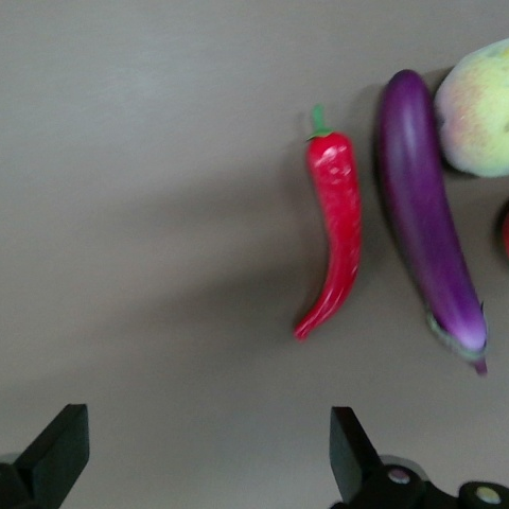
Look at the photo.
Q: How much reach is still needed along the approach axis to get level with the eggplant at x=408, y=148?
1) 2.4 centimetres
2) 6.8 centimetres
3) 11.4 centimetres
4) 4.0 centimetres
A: 3
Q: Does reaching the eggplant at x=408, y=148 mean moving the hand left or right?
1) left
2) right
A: 2
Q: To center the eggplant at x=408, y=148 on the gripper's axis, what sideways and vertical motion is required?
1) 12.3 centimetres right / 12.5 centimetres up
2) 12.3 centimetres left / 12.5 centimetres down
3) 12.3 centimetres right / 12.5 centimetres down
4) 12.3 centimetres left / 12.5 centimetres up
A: 1
